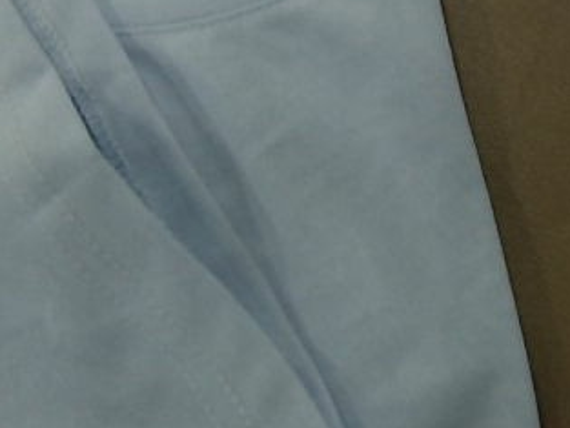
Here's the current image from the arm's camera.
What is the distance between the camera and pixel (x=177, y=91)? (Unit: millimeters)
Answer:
It's about 192 mm away.
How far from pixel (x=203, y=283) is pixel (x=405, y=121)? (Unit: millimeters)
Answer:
Somewhere around 55 mm.
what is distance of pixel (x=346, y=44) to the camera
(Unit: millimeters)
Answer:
177 mm.
